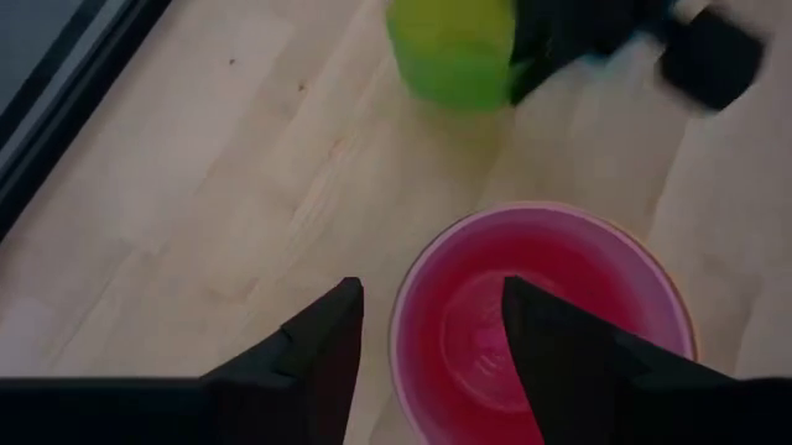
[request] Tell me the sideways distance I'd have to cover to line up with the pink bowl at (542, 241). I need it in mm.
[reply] The TCP must translate sideways to align with the pink bowl at (542, 241), by 76 millimeters to the right.
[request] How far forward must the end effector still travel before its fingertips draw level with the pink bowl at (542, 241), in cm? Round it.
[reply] The approach depth from the fingertips to the pink bowl at (542, 241) is about 13 centimeters.
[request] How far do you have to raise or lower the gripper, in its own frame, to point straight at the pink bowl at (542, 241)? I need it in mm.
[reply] For the arm to point straight at the pink bowl at (542, 241), its up/down shift in the gripper's own frame is 36 millimeters down.
